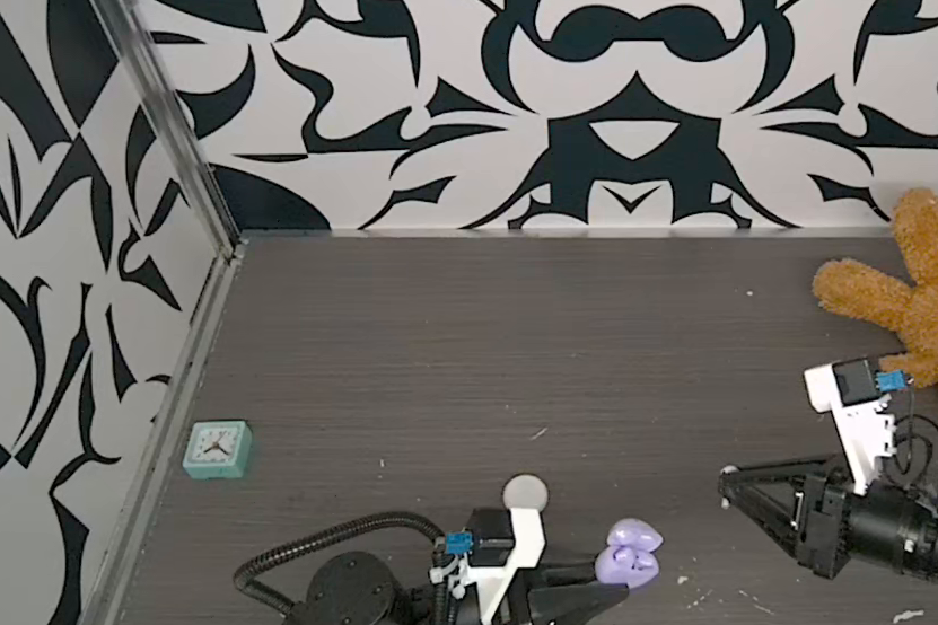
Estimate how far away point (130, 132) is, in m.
1.049
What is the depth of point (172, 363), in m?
1.161
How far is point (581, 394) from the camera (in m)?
1.076
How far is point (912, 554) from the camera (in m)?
0.560
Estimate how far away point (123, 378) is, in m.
1.037
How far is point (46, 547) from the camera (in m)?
0.903
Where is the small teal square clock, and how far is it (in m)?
(221, 448), 0.990 m
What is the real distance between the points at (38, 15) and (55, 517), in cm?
52.7
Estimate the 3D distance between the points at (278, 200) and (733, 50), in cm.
67.6
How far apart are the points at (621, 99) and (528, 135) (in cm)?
13.5
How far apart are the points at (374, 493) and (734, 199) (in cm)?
65.2
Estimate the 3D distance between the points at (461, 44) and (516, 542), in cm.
69.9
